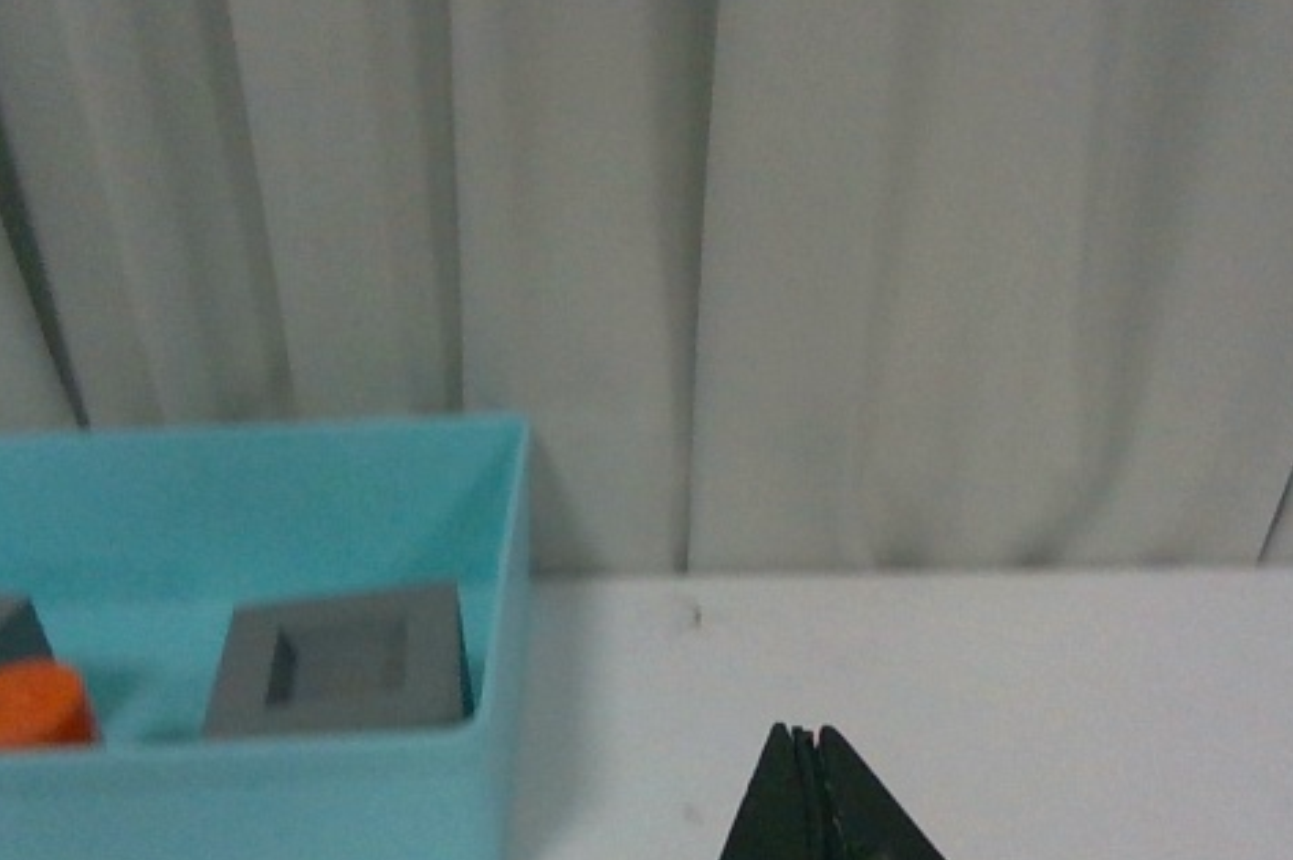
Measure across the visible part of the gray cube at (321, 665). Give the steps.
Physical span ≈ 8.9 cm
Edges: (218, 676), (460, 652)
Span in pixels = √((460 − 218)² + (676 − 652)²) = 243 px
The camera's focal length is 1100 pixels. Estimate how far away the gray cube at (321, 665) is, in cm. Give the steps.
Distance = focal length × physical span / span in pixels = 1100 × 8.9 / 243 = 40.3 cm
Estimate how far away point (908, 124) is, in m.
0.469
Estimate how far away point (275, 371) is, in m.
0.544
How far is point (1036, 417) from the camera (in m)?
0.558
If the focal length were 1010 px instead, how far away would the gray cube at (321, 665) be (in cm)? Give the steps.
Distance = focal length × physical span / span in pixels = 1010 × 8.9 / 243 = 37.0 cm
